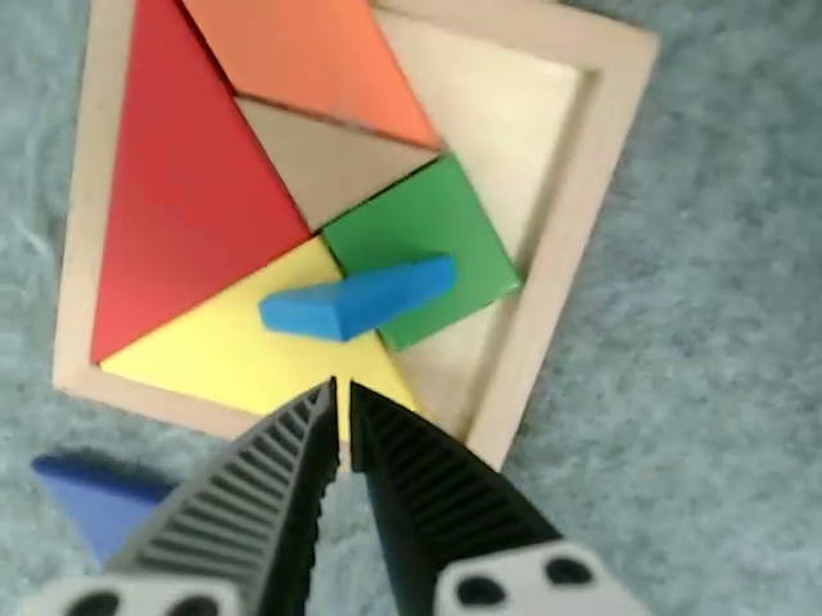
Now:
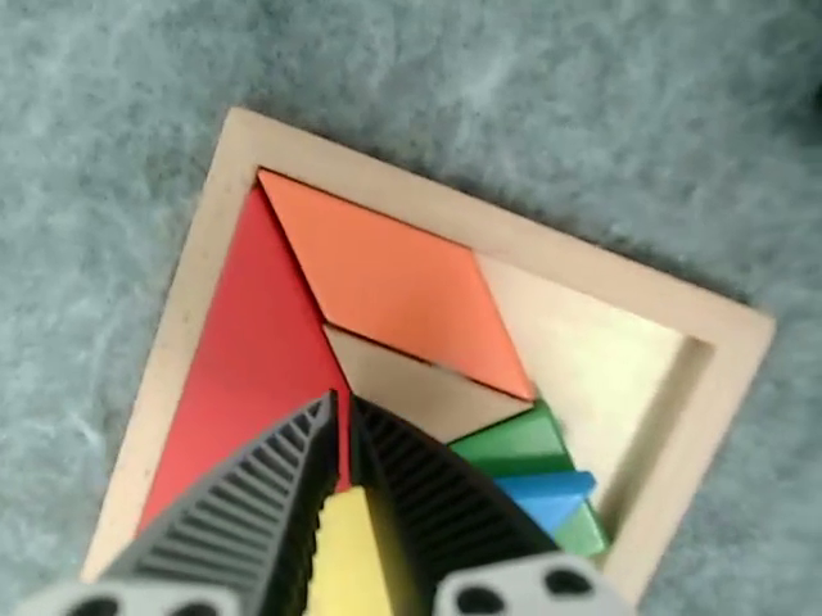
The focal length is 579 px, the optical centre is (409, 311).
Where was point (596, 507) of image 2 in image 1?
[512, 253]
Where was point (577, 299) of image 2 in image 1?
[475, 47]
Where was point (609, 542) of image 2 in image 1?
[523, 281]
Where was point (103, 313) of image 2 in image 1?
[29, 119]
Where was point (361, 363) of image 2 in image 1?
[278, 135]
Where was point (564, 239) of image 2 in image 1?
out of view
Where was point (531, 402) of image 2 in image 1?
[439, 150]
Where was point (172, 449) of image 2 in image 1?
[114, 240]
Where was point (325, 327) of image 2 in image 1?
[237, 100]
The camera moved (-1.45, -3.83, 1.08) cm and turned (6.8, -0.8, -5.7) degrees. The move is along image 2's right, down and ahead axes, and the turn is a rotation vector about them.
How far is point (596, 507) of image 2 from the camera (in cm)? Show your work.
Same point in image 1: (512, 253)
Lens distortion: small
Without the rotation = (512, 253) rotated by (-6.8, 0.8, 5.7) degrees = (522, 333)
Shift in y = 333 − 507 = -174 px
Pixels from centre = 333 − 311 = 22 px
Depth = (focal length × move down − pixels from centre × move ahead) ÷ shift = (579 × (-3.83) − 22 × 1.08) ÷ (-174) = (-2217.57 − 23.76) ÷ (-174) = -2241.33 ÷ (-174) = 12.9 cm
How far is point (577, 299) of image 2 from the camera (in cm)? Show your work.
Same point in image 1: (475, 47)
Lens distortion: small
Without the rotation = (475, 47) rotated by (-6.8, 0.8, 5.7) degrees = (502, 133)
Shift in y = 133 − 299 = -166 px
Pixels from centre = 133 − 311 = -178 px
Depth = (focal length × move down − pixels from centre × move ahead) ÷ shift = (579 × (-3.83) − (-178) × 1.08) ÷ (-166) = (-2217.57 − (-192.24)) ÷ (-166) = -2025.33 ÷ (-166) = 12.2 cm
